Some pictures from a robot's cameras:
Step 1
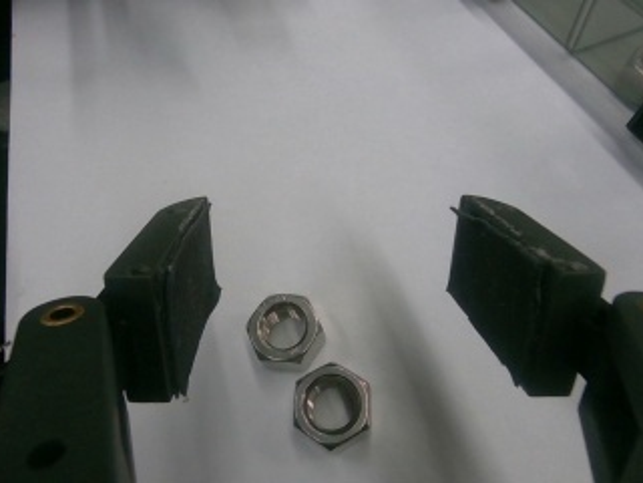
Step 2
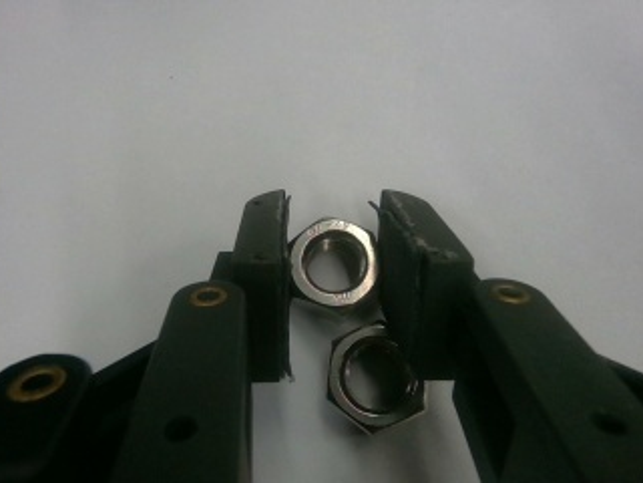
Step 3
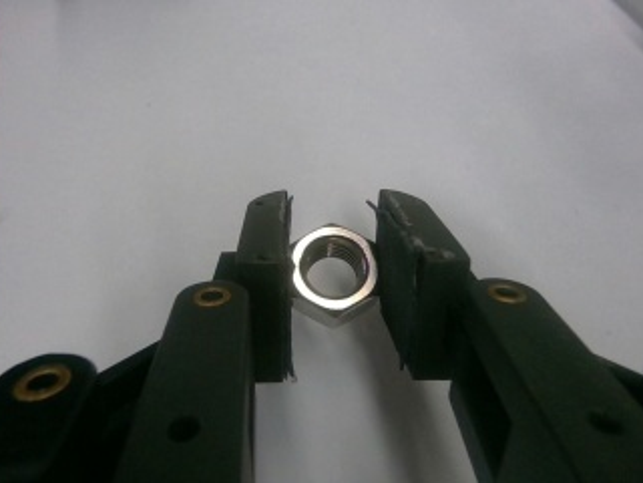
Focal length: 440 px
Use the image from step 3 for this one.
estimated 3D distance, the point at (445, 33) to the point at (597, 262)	94 mm.
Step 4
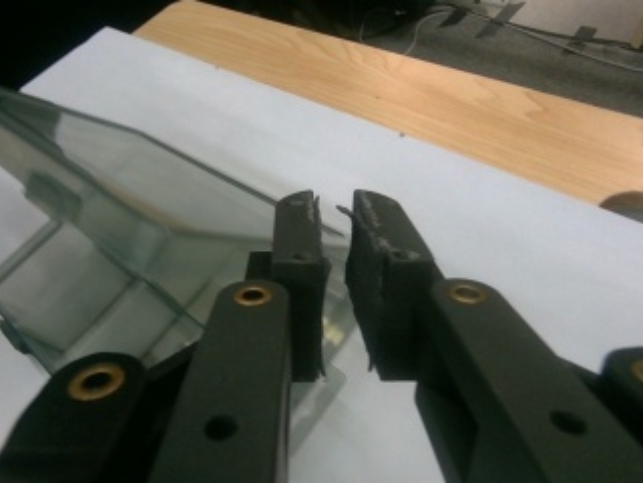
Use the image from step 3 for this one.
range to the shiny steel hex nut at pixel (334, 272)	116 mm.
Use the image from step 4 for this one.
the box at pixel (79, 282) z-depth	251 mm.
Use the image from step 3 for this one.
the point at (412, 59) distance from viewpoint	154 mm.
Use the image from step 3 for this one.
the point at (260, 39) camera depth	171 mm.
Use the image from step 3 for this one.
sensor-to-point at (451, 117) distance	141 mm.
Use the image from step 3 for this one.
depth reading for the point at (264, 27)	174 mm.
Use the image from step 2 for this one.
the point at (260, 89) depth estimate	137 mm.
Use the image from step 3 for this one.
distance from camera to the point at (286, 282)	81 mm.
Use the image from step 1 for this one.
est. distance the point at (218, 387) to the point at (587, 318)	103 mm.
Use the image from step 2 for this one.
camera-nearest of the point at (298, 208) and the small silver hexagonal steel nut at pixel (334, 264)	The small silver hexagonal steel nut at pixel (334, 264).
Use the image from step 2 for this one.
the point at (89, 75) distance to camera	146 mm.
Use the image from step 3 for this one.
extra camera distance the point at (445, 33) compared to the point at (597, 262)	42 mm.
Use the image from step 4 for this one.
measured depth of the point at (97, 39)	484 mm.
